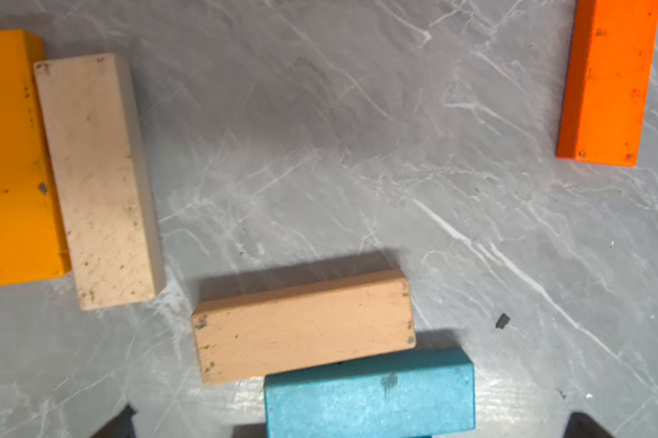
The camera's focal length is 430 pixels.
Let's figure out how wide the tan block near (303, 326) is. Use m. 0.032 meters, roughly.
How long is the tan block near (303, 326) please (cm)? 8.8 centimeters end to end.
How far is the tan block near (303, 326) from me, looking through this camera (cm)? Its depth is about 17.8 centimeters.
